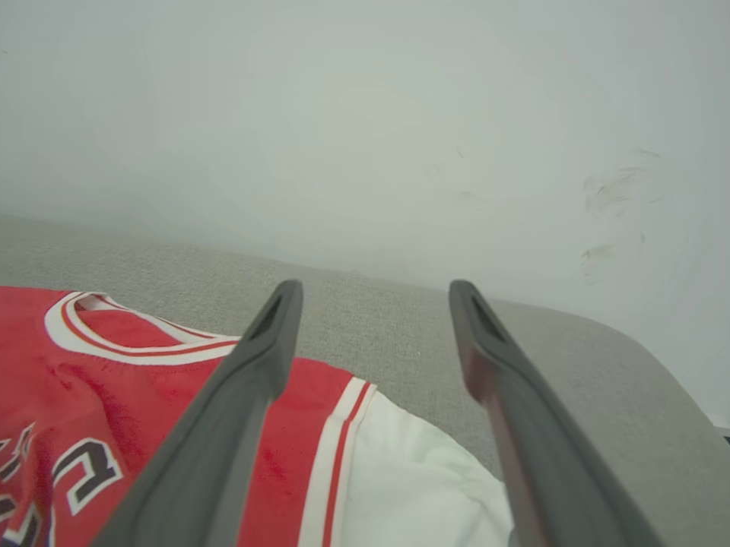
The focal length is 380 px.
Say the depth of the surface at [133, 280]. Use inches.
About 12.9 inches from the camera.
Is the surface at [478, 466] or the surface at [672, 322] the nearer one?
The surface at [478, 466] is in front.
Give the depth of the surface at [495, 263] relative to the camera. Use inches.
Approximately 21.6 inches.
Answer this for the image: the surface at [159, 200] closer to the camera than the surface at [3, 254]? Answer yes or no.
no
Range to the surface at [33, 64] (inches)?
18.8 inches.
